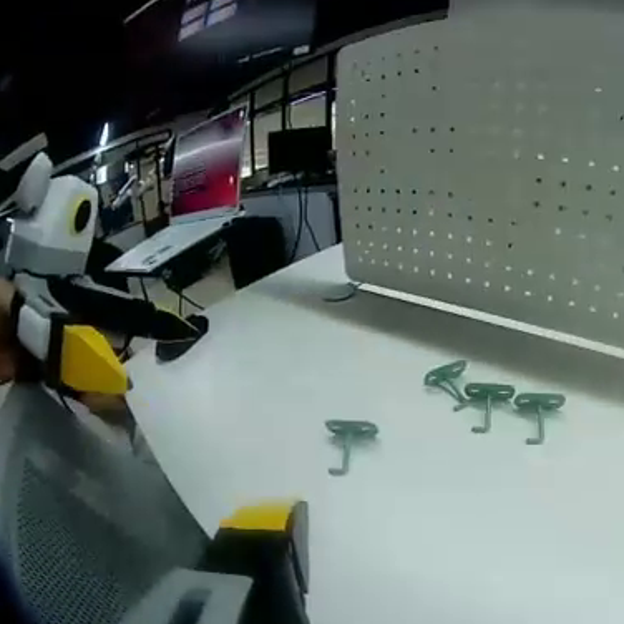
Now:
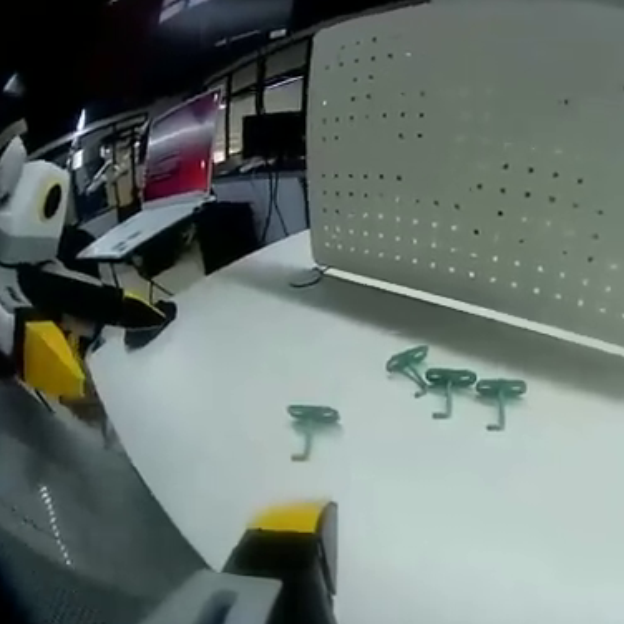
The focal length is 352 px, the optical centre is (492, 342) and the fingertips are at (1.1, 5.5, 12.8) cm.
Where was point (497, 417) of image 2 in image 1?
[536, 430]
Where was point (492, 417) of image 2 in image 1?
[531, 431]
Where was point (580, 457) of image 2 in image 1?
[617, 469]
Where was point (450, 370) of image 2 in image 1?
[489, 385]
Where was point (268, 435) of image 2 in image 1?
[305, 449]
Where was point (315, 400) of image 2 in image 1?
[353, 415]
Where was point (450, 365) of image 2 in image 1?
[489, 380]
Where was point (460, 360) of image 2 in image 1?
[498, 375]
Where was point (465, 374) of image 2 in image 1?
[504, 388]
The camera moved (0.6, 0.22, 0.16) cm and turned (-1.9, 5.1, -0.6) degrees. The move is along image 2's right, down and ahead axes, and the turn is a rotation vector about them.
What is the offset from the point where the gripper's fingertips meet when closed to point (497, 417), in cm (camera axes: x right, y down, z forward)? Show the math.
Match in image 1: (536, 430)
Lens distortion: small
Corrected for the turn = (536, 430) rotated by (1.9, -5.1, 0.6) degrees = (503, 417)
Shift in x = 503 - 497 = 6 px, too small to triangulate
Estimated depth ≈ 29.1 cm
Right of the camera = (x - centre x) × depth / focal length = (497 - 492) × 29.1 / 352 = 0.4 cm
Down from the camera = (y - centre y) × depth / focal length = (417 - 342) × 29.1 / 352 = 6.2 cm
From the fingertips = (right, down, depth) - fingertips = (0.4, 6.2, 29.1) - (1.1, 5.5, 12.8) = (-0.7, 0.7, 16.3) cm
Between the fingers? no
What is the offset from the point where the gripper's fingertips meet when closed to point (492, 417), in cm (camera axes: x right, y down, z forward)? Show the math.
Match in image 1: (531, 431)
Lens distortion: small
Corrected for the turn = (531, 431) rotated by (1.9, -5.1, 0.6) degrees = (498, 418)
Shift in x = 498 - 492 = 6 px, too small to triangulate
Estimated depth ≈ 29.0 cm
Right of the camera = (x - centre x) × depth / focal length = (492 - 492) × 29.0 / 352 = 0.0 cm
Down from the camera = (y - centre y) × depth / focal length = (417 - 342) × 29.0 / 352 = 6.2 cm
From the fingertips = (right, down, depth) - fingertips = (0.0, 6.2, 29.0) - (1.1, 5.5, 12.8) = (-1.1, 0.7, 16.2) cm
Between the fingers? no
